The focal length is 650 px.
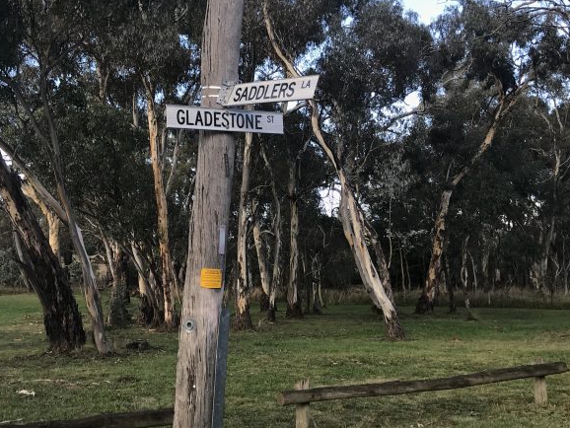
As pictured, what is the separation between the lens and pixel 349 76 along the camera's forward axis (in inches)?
975

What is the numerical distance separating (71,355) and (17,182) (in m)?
4.24

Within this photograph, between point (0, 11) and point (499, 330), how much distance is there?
62.0ft

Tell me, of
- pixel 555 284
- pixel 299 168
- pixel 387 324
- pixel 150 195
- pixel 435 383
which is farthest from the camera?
pixel 555 284

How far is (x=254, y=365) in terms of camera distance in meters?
13.8

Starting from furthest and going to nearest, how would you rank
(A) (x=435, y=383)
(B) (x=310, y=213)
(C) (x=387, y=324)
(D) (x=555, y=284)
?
(D) (x=555, y=284), (B) (x=310, y=213), (C) (x=387, y=324), (A) (x=435, y=383)

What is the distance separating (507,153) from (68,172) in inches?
937

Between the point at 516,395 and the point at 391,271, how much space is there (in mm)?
43604

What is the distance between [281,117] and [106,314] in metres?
27.0

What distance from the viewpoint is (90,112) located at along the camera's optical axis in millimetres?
20936

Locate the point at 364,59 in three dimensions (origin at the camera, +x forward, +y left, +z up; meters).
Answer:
(24.42, -2.94, 5.75)

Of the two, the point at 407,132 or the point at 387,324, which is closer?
the point at 387,324

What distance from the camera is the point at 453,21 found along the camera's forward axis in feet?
91.2

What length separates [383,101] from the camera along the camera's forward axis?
26451mm

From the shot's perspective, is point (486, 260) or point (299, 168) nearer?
point (299, 168)

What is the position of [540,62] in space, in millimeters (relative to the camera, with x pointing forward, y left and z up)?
(26790, -10268, 6091)

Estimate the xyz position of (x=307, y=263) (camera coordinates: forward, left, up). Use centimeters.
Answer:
(4080, -137, -311)

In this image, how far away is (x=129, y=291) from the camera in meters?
42.7

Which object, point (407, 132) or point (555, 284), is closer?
point (407, 132)

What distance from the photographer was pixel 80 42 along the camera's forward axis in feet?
54.3

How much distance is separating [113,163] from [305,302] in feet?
85.8

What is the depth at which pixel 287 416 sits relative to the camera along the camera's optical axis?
27.7 feet

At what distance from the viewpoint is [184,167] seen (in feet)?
109
